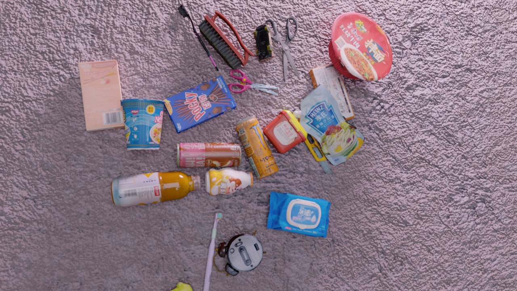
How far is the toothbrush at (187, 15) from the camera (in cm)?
91.9
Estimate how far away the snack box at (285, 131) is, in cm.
89.9
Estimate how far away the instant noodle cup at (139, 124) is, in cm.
82.9
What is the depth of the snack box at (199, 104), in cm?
89.0
